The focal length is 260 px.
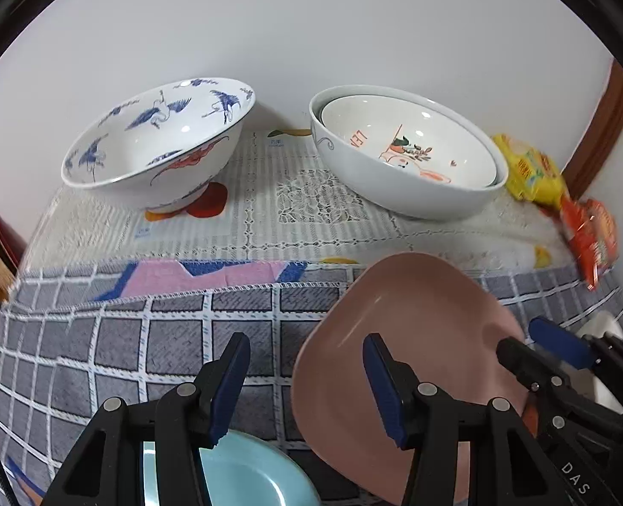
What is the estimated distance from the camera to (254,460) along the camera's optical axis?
0.298 feet

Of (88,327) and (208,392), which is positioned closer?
(208,392)

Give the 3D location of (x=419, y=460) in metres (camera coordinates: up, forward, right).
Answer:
(-0.049, 0.045, 0.027)

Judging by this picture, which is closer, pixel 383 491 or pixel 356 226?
pixel 383 491

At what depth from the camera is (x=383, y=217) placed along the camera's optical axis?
22.7 centimetres

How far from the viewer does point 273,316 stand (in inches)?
6.02

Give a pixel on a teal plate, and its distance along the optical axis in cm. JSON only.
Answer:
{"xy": [247, 488], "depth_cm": 8.6}

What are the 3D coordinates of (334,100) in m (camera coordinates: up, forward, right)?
(0.162, 0.244, 0.025)

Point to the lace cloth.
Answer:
[311,215]

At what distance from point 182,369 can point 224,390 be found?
2.90 inches

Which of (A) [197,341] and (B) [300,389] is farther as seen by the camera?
(A) [197,341]

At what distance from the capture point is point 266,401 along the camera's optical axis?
0.131 m

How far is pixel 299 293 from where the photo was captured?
16.2 centimetres

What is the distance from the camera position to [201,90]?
22.5cm

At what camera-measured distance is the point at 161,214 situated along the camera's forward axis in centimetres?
21.4

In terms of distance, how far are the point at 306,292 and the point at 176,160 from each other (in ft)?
0.385

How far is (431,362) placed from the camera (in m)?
0.146

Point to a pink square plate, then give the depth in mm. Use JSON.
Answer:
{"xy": [418, 351], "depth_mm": 150}

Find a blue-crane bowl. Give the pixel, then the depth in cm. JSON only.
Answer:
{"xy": [157, 142], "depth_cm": 23.9}

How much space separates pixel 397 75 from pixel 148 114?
0.296 metres

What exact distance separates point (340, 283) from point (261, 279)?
51 millimetres
